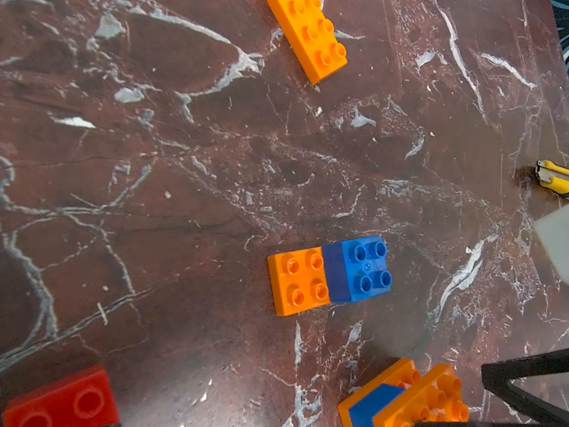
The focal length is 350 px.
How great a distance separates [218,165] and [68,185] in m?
0.07

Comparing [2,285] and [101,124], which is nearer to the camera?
[2,285]

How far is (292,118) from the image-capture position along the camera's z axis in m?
0.23

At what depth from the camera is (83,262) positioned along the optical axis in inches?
5.91

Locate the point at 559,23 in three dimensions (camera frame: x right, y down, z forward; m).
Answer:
(0.433, -0.278, 0.562)

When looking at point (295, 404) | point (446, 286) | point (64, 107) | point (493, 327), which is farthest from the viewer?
point (493, 327)

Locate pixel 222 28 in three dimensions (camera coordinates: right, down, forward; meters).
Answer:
(-0.036, -0.100, 0.212)

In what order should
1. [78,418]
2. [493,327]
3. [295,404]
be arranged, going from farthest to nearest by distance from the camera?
1. [493,327]
2. [295,404]
3. [78,418]

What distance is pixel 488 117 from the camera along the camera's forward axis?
1.213ft

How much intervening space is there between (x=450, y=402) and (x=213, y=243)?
6.34 inches

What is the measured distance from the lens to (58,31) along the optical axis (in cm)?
16.5

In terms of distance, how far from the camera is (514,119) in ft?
1.32

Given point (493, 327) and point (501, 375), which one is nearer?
point (501, 375)

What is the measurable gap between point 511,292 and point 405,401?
0.714ft

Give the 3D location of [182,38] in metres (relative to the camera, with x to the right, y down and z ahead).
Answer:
(-0.055, -0.088, 0.197)

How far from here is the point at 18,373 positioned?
0.13 meters

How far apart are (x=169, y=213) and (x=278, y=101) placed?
98mm

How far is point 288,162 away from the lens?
21.9 centimetres

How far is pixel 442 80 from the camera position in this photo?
333 mm

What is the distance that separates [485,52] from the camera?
0.39m

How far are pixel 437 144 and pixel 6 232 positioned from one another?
305mm

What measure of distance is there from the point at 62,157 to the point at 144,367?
0.09 m

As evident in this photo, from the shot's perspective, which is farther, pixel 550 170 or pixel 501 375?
pixel 550 170
